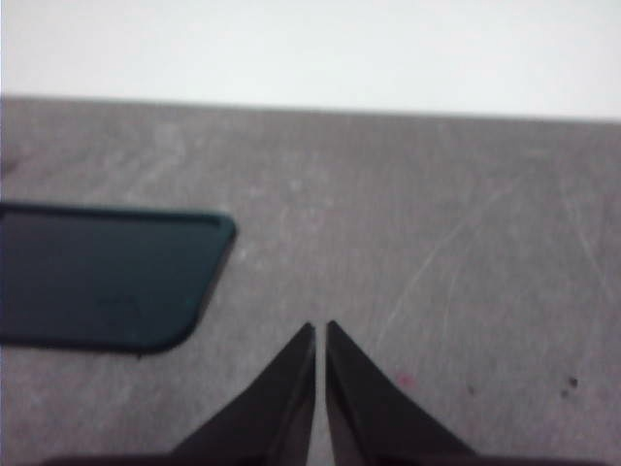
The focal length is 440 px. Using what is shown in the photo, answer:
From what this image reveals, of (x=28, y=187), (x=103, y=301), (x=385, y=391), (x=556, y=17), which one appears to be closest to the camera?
(x=385, y=391)

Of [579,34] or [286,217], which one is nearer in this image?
[286,217]

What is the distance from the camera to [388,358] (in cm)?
27.1

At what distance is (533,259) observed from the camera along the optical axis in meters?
0.36

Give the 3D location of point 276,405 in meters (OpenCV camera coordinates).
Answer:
(-0.008, 0.032, 0.080)

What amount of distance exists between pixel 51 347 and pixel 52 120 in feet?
1.50

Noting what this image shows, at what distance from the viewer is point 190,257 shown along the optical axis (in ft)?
1.14

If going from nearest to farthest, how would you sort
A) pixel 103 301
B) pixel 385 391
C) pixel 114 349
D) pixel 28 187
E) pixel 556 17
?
1. pixel 385 391
2. pixel 114 349
3. pixel 103 301
4. pixel 28 187
5. pixel 556 17

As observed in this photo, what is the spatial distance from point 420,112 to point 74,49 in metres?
0.54

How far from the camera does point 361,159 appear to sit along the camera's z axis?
52.9 centimetres

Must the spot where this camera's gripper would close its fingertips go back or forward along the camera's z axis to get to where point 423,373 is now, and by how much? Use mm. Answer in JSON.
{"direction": "forward", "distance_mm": 139}

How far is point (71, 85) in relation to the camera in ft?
2.27

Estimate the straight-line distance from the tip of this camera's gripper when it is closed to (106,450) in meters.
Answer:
0.16

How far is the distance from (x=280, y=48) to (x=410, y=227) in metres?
0.39

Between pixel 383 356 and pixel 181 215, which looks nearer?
pixel 383 356

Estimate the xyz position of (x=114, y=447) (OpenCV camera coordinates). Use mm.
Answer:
(-101, 107, 218)

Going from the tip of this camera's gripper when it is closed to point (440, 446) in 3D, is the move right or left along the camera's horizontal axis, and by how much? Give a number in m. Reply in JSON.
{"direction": "right", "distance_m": 0.018}

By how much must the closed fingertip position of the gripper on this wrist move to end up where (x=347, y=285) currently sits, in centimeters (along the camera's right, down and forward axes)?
(2.1, 1.1, 20.6)

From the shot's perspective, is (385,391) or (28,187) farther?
(28,187)

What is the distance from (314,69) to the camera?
2.159 ft

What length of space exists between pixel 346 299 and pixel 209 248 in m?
0.12

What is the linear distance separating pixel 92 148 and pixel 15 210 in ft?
0.51

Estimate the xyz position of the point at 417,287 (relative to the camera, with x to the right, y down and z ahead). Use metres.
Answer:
(0.075, 0.042, 0.329)

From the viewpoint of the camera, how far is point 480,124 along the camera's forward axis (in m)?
0.66

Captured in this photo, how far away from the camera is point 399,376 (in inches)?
10.23

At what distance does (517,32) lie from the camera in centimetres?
61.6

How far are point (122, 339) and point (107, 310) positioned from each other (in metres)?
0.04
